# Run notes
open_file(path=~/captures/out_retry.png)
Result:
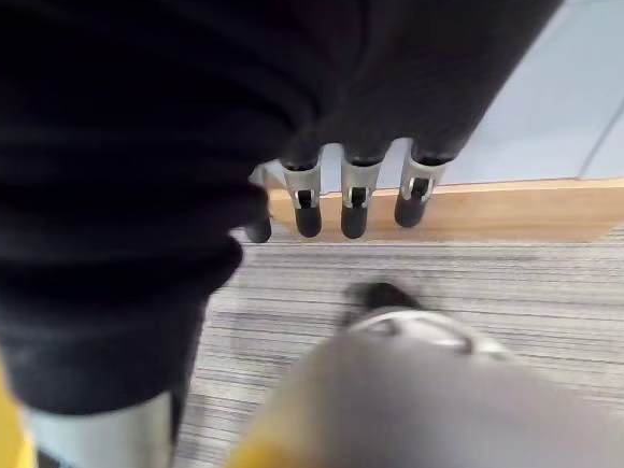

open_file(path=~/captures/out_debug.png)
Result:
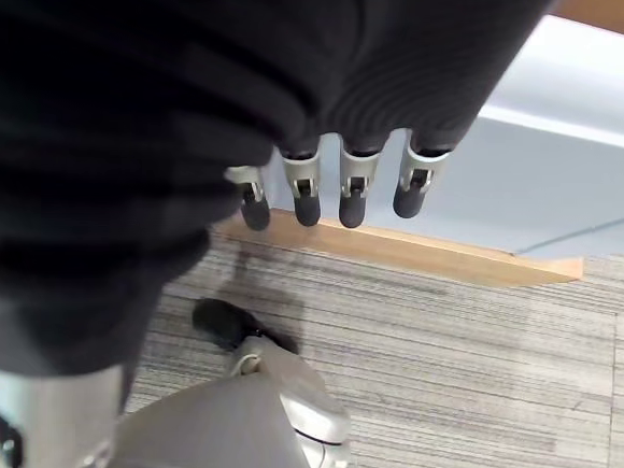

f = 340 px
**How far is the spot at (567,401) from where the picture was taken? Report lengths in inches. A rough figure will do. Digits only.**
23

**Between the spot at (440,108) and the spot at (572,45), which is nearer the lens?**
spot at (440,108)

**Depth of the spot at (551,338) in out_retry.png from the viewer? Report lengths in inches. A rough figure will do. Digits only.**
22

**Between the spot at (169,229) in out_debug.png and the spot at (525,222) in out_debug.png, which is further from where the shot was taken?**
spot at (525,222) in out_debug.png

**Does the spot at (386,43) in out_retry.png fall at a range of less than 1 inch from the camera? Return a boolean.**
false

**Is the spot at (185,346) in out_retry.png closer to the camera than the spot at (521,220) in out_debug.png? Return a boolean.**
true

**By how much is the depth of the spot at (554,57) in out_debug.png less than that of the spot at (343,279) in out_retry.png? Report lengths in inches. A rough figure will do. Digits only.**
21

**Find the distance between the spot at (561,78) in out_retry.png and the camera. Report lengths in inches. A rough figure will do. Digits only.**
9

